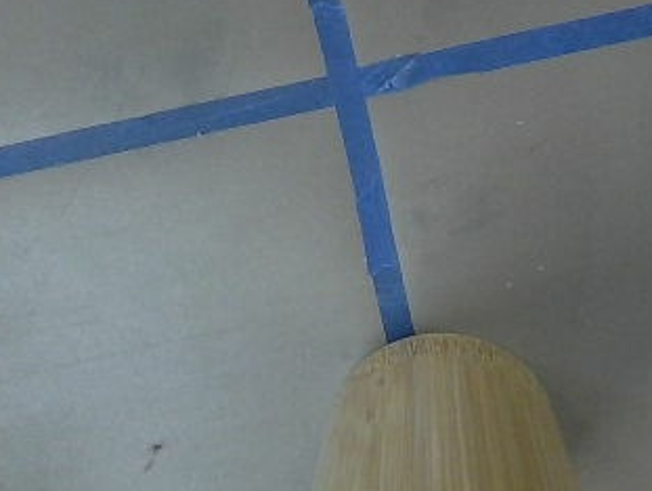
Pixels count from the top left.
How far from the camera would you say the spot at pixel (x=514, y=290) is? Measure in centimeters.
Looks like 32 centimeters.
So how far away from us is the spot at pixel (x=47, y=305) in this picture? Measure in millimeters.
That's 339 millimeters.
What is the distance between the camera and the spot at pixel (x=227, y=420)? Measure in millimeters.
I'd estimate 345 millimeters.
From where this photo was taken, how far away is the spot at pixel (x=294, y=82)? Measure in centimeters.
Depth: 31 centimeters.
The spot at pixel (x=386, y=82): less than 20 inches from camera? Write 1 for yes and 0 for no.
1
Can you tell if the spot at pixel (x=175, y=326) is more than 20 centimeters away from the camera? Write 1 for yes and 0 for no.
1
